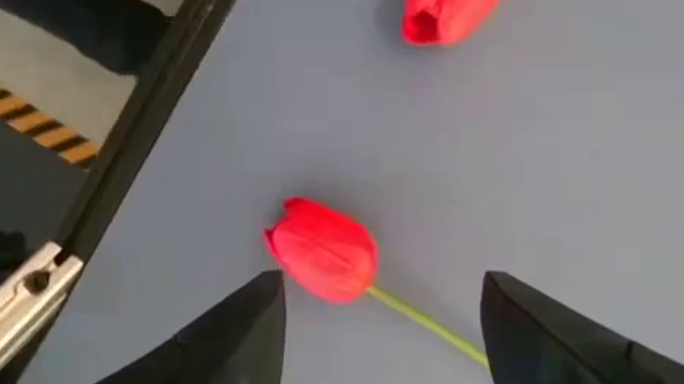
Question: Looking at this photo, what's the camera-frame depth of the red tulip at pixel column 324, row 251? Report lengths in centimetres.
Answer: about 20.4 centimetres

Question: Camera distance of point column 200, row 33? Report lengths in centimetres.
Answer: about 22.4 centimetres

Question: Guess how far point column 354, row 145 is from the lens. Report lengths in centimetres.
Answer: about 22.4 centimetres

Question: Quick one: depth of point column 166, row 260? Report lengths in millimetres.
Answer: about 232 millimetres

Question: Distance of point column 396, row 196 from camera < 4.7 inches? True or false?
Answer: false

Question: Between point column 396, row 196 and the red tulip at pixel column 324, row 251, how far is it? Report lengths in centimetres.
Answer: about 4.2 centimetres

